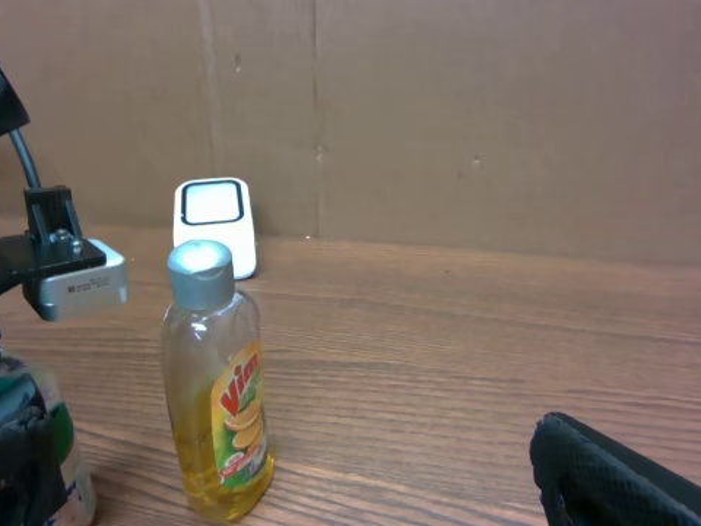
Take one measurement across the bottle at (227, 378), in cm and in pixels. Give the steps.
Real size ≈ 5.0 cm
Edge pixels: (165, 385), (261, 375)
Apparent size = √((261 - 165)² + (385 - 375)²) = 97 px
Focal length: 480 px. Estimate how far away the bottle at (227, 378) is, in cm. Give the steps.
Depth = focal length × real size / apparent size = 480 × 5.0 / 97 = 24.7 cm
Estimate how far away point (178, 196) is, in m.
0.573
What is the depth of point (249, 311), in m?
0.245
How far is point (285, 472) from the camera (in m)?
0.306
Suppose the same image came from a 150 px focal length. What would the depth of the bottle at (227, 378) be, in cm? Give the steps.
Depth = focal length × real size / apparent size = 150 × 5.0 / 97 = 7.7 cm
